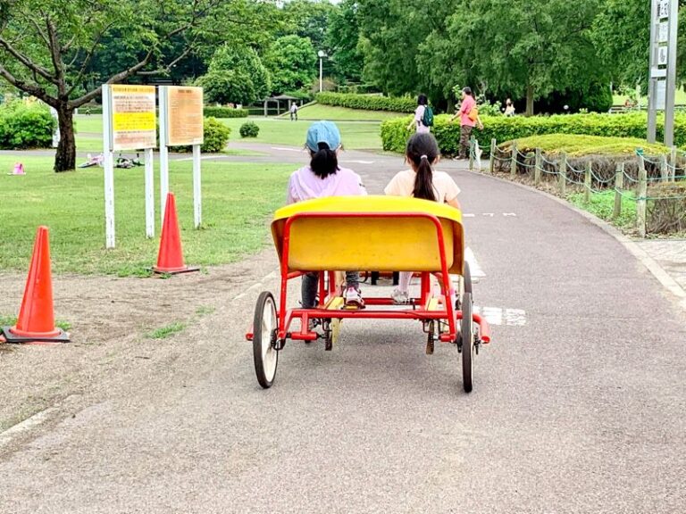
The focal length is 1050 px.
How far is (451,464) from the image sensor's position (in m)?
4.59

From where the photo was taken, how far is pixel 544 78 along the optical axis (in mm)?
46719

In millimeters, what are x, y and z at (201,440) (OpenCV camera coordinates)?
(-666, 864, 4953)

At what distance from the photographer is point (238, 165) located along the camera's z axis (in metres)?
29.0

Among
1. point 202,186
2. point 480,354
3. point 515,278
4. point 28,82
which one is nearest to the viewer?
point 480,354

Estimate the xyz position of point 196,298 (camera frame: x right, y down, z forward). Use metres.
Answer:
(-1.24, 0.35, 8.95)

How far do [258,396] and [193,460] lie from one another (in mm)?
1157

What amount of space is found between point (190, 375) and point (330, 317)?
3.02 ft

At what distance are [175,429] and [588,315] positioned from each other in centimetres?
415

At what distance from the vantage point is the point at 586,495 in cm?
422

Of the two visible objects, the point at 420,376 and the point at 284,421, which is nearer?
the point at 284,421

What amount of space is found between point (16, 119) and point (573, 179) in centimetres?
2634

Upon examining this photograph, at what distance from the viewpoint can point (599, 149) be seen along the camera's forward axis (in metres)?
19.3

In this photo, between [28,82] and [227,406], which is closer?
[227,406]

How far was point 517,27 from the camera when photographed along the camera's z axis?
46750 mm

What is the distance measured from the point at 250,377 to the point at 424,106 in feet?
65.0

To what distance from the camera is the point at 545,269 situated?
10.7m

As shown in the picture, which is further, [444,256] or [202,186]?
[202,186]

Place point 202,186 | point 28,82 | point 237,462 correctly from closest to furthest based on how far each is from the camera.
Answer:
point 237,462
point 202,186
point 28,82

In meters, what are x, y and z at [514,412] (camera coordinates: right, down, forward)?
(0.88, 0.81, 5.44)

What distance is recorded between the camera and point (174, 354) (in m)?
6.85

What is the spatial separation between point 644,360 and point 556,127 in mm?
24323

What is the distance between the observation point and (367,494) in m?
4.21
